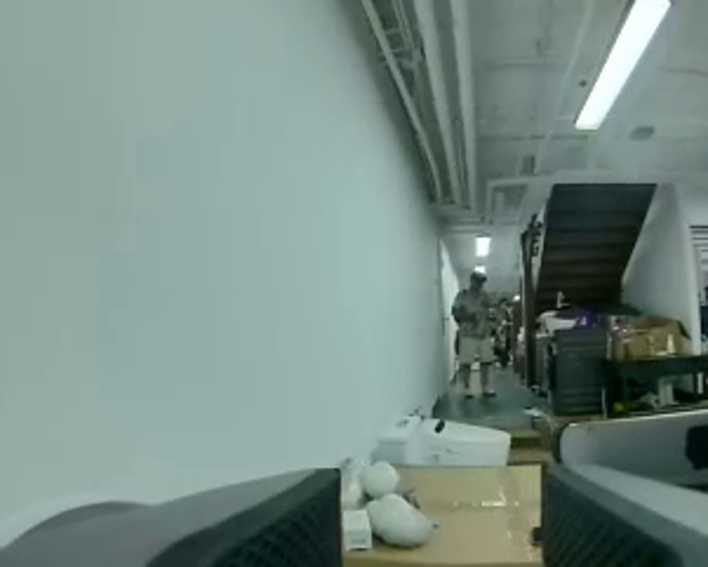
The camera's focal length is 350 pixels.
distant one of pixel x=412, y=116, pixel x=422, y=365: Pixel x=422, y=365.
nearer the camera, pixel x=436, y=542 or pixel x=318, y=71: Pixel x=436, y=542.
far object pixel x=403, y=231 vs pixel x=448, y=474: Pixel x=403, y=231.
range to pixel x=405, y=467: 117 centimetres.
